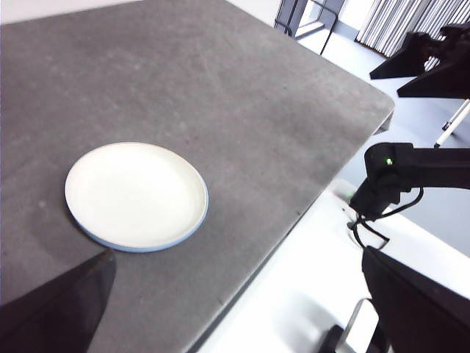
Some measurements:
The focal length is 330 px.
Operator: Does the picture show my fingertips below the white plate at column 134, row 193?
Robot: yes
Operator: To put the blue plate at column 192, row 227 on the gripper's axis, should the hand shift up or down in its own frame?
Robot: down
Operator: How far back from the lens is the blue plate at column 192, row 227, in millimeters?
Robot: 507
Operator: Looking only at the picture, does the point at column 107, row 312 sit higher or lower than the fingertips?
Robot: lower
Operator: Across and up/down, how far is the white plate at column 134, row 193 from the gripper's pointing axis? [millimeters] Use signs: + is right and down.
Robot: (-171, 139)
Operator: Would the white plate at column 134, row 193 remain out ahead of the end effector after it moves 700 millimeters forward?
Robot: no
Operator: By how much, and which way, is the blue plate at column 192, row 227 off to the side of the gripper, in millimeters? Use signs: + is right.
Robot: -74
